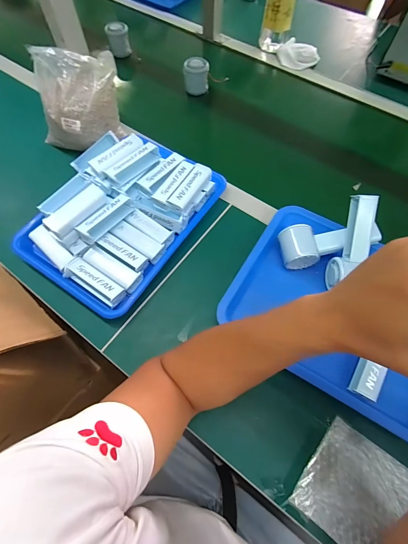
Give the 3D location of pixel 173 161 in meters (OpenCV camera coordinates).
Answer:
(-0.058, -0.206, 0.533)

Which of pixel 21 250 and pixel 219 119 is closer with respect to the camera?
pixel 21 250

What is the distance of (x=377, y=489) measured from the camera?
35.4cm

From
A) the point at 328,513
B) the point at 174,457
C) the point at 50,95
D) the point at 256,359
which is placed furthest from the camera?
the point at 50,95

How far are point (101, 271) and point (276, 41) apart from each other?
0.784 meters

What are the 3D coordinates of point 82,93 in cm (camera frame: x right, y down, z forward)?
(-22.7, -33.4, 53.5)

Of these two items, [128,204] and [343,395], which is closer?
[343,395]

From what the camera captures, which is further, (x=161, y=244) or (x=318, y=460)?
(x=161, y=244)

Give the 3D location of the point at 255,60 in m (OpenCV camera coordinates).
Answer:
(0.152, -0.620, 0.837)

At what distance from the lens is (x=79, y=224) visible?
463mm

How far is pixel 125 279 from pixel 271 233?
0.254m

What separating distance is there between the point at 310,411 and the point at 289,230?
0.880 feet

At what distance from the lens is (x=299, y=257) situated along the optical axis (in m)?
0.444

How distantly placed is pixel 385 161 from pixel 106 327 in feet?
2.672

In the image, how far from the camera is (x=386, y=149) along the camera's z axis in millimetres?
760

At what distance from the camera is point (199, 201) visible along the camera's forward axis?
1.741 ft

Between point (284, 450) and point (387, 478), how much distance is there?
5.05 inches

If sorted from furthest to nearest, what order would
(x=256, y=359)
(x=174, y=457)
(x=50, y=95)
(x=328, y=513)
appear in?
1. (x=50, y=95)
2. (x=174, y=457)
3. (x=328, y=513)
4. (x=256, y=359)

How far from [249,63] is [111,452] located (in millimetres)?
1015

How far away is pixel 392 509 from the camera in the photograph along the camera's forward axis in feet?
1.141

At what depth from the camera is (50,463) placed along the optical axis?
18.5cm

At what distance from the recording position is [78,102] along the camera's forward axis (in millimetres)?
531

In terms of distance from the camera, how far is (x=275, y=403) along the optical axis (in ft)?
1.331
